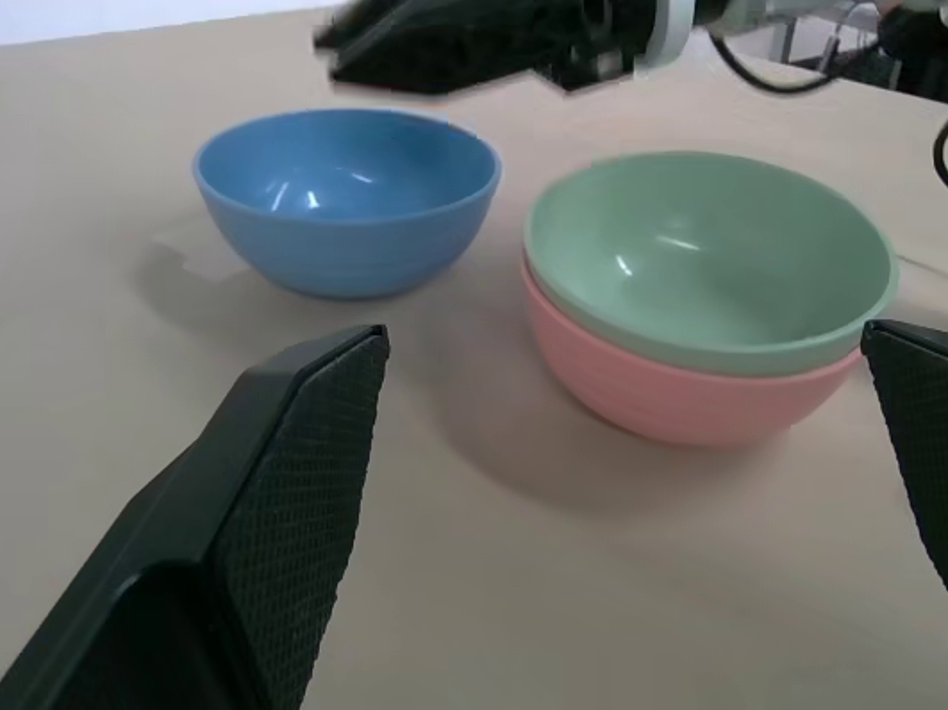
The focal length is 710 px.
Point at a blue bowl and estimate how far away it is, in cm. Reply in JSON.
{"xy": [345, 202], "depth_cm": 35.9}
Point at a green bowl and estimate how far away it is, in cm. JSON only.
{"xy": [707, 263], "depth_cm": 31.7}
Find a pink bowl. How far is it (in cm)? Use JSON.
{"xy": [663, 402], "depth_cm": 22.3}
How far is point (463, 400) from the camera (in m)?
0.26
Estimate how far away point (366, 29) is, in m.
0.22
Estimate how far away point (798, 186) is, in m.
0.30
